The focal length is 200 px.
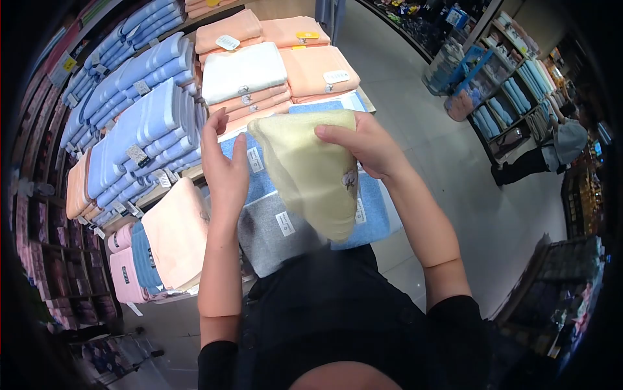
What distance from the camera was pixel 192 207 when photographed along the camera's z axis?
32.5 cm

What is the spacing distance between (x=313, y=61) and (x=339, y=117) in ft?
1.128

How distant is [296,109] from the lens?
0.447m

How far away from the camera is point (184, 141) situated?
0.338m

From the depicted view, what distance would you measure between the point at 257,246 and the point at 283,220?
8.0 cm

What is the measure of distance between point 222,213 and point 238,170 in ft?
0.185

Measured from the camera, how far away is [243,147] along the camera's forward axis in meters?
0.244

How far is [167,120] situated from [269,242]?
1.063 feet

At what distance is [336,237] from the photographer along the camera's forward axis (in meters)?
0.280

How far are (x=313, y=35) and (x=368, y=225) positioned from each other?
55.0cm

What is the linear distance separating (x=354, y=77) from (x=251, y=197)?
0.397 meters

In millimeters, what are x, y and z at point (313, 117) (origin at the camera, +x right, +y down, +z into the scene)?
(-3, -87, 225)

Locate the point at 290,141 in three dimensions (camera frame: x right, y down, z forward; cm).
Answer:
(-3.2, -6.3, 24.3)

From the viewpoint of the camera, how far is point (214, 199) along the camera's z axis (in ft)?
0.726

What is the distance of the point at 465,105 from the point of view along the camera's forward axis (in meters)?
1.652

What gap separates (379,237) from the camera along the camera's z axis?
435 mm

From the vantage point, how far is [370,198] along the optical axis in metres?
0.431

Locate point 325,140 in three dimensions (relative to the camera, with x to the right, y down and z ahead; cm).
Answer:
(1.1, -5.9, 22.4)
